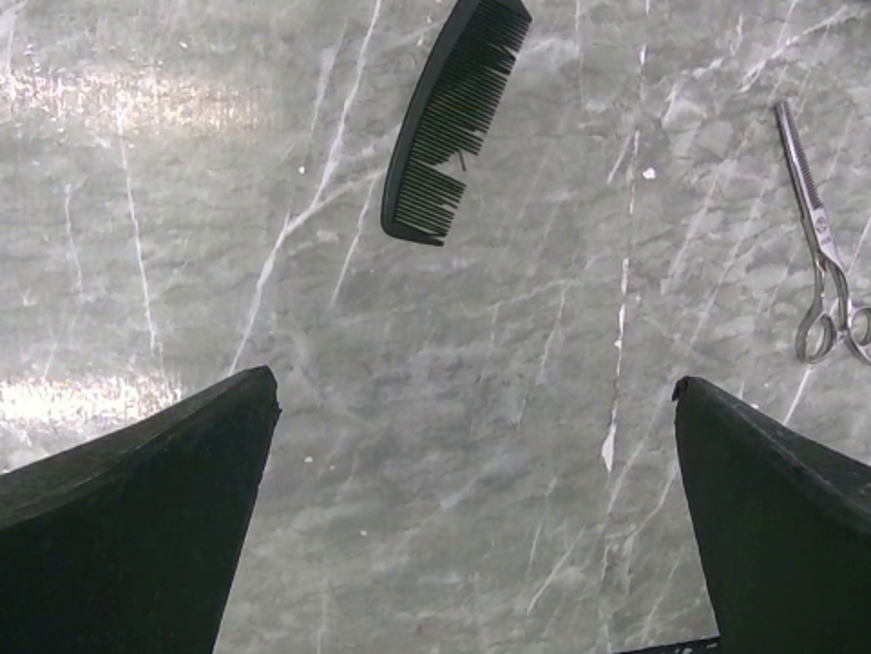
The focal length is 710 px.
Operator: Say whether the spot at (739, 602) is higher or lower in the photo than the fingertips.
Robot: lower
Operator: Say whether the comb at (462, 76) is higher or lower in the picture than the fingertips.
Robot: higher
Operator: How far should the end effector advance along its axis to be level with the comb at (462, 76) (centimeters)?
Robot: 19.4
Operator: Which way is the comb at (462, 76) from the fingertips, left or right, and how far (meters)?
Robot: 0.014 to the left
